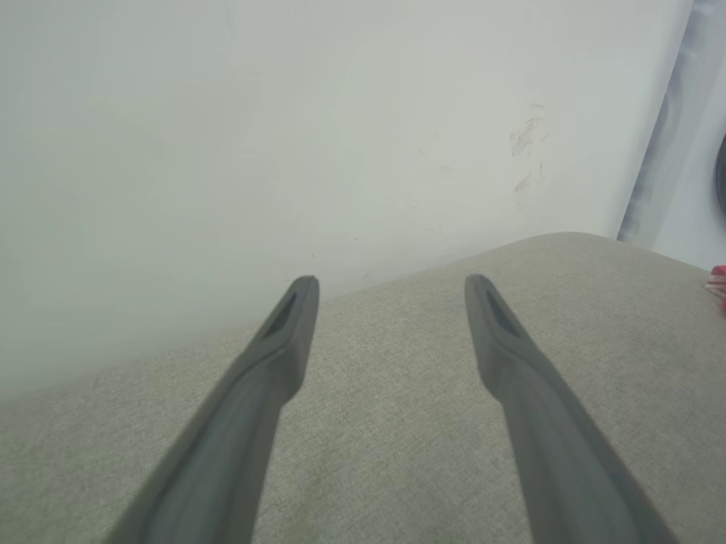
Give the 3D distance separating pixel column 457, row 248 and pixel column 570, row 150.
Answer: 12.9 inches
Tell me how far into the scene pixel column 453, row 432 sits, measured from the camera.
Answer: 8.2 inches
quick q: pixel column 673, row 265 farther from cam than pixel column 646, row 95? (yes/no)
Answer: no
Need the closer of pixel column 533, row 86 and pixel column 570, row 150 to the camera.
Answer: pixel column 533, row 86
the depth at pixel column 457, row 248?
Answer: 25.8 inches
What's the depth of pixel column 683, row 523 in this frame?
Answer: 6.1 inches
